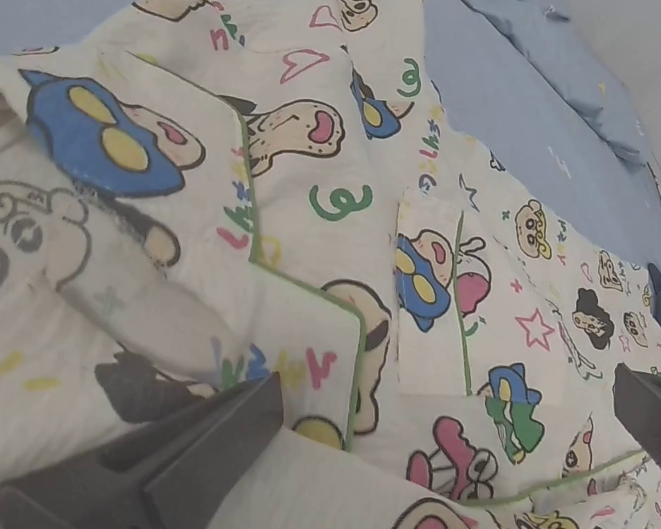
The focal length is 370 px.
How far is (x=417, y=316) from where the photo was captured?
15.4cm

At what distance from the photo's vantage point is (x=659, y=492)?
0.666 ft

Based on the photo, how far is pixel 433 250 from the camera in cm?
17.5

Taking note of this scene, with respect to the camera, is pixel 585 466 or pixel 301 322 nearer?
pixel 301 322

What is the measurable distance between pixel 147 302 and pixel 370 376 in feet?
0.23

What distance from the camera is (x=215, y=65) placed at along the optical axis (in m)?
0.14

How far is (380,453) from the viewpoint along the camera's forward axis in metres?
0.12

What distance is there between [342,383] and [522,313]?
0.12 m

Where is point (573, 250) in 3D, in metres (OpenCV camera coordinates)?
(0.201, -0.006, 0.263)

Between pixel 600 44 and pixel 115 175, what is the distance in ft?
6.29

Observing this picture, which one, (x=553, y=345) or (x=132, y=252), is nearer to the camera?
(x=132, y=252)

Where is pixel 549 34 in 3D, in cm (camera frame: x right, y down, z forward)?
(33.4, -36.7, 43.7)

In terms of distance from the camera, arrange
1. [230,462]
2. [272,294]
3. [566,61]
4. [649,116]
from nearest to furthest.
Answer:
[230,462] → [272,294] → [566,61] → [649,116]

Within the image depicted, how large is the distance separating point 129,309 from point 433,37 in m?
0.32

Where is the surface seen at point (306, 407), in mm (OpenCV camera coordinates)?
(-8, 42, 110)

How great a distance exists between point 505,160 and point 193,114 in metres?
0.24

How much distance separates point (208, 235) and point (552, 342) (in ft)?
0.62

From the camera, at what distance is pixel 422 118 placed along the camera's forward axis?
184mm

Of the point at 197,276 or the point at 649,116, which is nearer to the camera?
the point at 197,276

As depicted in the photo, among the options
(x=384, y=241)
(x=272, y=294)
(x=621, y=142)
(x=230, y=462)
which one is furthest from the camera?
(x=621, y=142)

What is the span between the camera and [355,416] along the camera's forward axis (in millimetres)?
115

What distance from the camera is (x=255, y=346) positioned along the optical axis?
106mm

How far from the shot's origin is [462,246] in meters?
0.18
